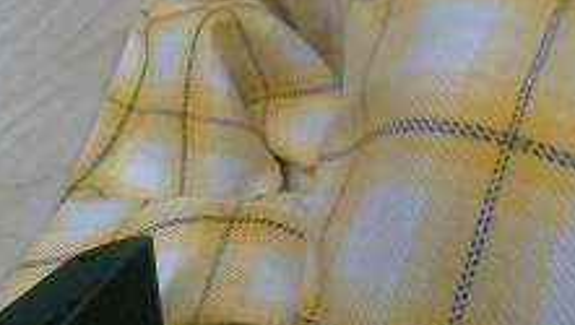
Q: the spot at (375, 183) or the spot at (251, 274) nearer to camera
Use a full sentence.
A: Weighing the spot at (375, 183) against the spot at (251, 274) for camera distance, the nearer is the spot at (375, 183).
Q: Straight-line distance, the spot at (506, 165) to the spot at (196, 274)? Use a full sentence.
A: From the spot at (506, 165) to the spot at (196, 274) it is 5.2 cm.
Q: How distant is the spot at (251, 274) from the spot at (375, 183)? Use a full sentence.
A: The distance from the spot at (375, 183) to the spot at (251, 274) is 3.3 cm.
